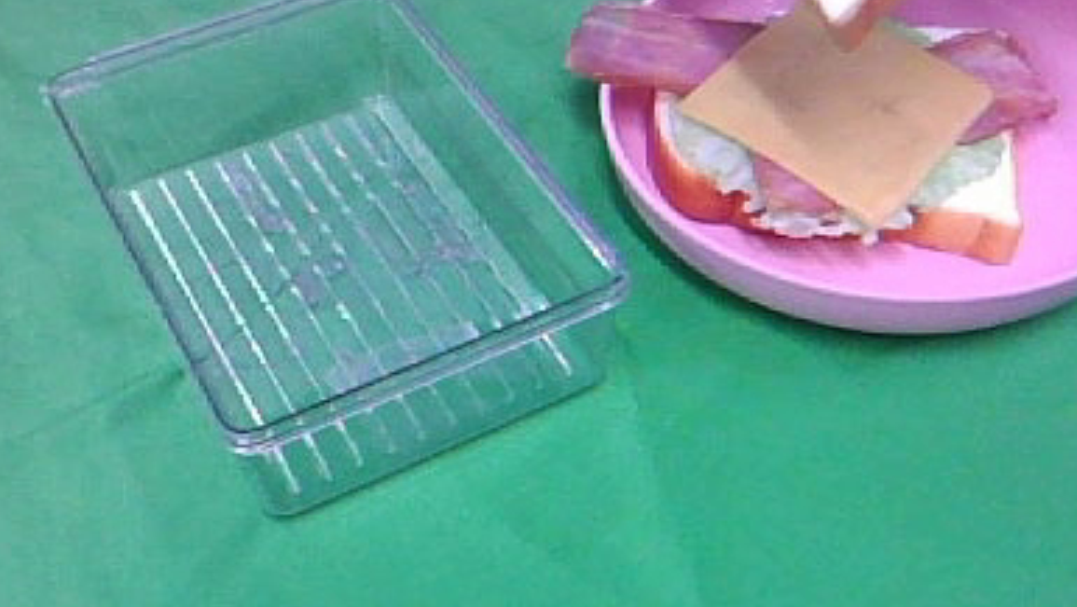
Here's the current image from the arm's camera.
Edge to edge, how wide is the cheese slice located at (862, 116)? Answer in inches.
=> 3.3 inches.
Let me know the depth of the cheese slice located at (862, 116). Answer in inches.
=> 19.0 inches.
